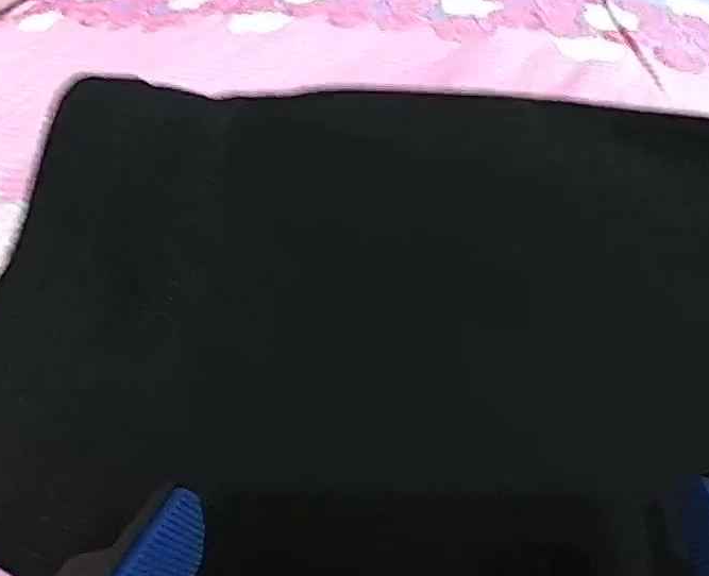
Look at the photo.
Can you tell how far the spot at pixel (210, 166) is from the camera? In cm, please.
21.5 cm
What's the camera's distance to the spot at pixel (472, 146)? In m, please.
0.213 m
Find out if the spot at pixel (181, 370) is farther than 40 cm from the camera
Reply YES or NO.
NO
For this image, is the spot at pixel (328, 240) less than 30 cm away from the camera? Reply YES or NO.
YES
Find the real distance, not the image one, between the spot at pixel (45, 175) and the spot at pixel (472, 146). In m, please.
0.158 m
